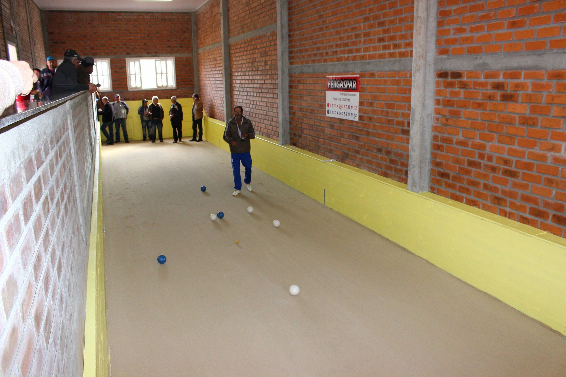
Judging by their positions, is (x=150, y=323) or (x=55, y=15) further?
(x=55, y=15)

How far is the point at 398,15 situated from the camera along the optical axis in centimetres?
585

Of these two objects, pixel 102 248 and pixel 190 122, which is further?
pixel 190 122

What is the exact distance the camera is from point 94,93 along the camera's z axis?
49.8 ft

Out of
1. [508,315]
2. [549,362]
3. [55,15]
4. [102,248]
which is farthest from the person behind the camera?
[55,15]

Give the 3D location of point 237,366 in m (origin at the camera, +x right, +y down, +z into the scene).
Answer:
(-0.38, 1.47, 3.55)

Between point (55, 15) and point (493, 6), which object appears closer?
point (493, 6)

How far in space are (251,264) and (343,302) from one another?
146cm

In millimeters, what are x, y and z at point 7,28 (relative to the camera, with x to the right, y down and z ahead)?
(-5392, -3124, 8445)

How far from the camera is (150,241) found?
21.0ft

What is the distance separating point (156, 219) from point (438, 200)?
4620mm

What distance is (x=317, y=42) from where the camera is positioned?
8.10m

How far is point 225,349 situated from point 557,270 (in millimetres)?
3047

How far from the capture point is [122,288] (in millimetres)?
4938

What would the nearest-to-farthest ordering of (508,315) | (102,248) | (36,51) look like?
(508,315)
(102,248)
(36,51)

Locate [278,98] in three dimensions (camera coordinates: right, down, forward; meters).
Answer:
(-0.11, -2.06, 9.84)

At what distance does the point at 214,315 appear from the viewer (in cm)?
432

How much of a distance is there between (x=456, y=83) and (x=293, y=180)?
4756 millimetres

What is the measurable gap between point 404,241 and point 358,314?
184 centimetres

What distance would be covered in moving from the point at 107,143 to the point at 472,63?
15.2 metres

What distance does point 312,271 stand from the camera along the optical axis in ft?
17.2

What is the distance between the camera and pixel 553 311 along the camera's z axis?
3.93 m

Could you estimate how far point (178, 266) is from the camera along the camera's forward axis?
18.0 ft
